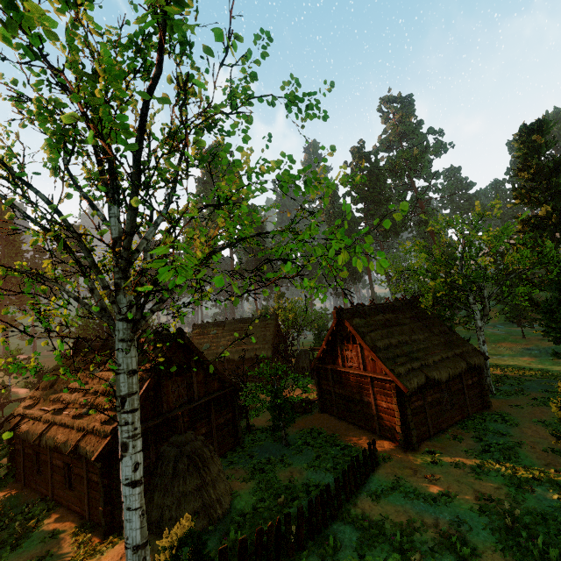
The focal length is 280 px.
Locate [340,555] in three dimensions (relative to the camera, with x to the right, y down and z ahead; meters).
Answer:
(2.01, 9.19, 9.38)

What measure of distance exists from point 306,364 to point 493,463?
2354cm

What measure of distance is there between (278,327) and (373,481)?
28.0m

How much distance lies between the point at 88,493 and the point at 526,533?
1712cm

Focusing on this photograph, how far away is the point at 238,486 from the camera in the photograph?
13.2 m

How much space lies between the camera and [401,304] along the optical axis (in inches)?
867

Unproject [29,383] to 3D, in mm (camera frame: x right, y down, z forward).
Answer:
(-30636, 12565, 34219)

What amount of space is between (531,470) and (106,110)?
18.8 metres

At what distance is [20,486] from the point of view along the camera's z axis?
17062 millimetres

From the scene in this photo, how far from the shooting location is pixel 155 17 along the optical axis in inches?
147

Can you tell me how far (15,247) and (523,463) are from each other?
80.6 metres

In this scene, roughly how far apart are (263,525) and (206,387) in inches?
325

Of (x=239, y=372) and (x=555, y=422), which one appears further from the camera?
(x=239, y=372)

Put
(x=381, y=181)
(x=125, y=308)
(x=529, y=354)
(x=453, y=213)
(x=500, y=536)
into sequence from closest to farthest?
(x=125, y=308) → (x=500, y=536) → (x=529, y=354) → (x=381, y=181) → (x=453, y=213)

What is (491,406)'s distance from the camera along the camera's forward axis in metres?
18.7

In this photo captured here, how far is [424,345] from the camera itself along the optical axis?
18.4 metres

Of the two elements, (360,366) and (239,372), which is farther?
(239,372)

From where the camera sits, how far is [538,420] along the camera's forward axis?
16438mm

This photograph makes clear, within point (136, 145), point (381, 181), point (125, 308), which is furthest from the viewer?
point (381, 181)

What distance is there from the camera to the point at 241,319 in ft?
129

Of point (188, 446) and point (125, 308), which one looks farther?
point (188, 446)

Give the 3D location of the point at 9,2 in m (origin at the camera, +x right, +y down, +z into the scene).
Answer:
(-2.16, -2.21, 2.23)

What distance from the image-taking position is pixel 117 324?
7727 millimetres
